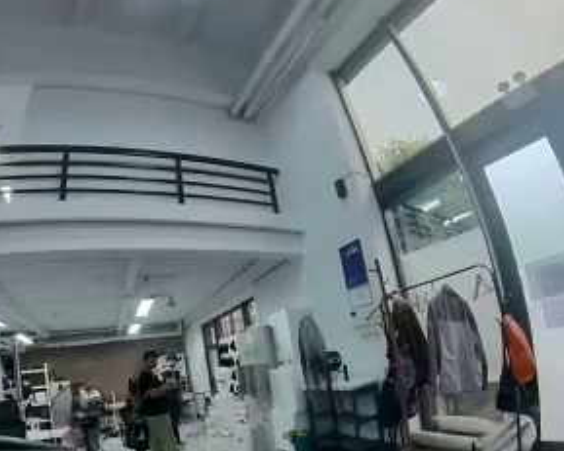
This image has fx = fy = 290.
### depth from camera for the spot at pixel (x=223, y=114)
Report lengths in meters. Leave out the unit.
4.43

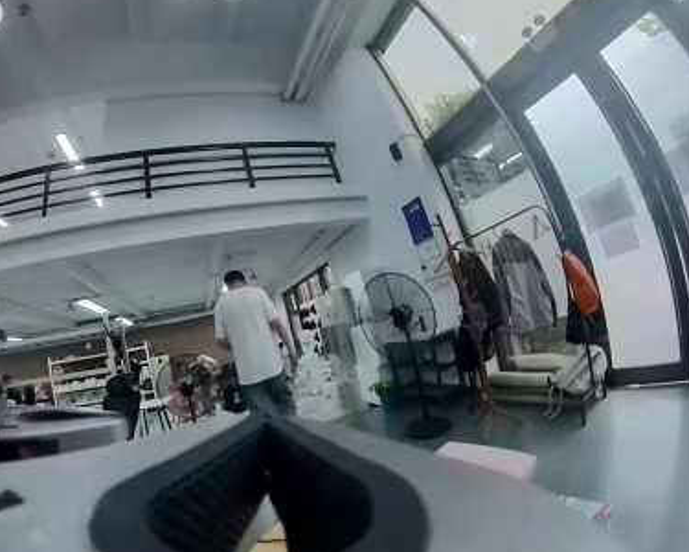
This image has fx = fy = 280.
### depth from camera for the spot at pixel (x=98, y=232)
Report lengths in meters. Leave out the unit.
1.99

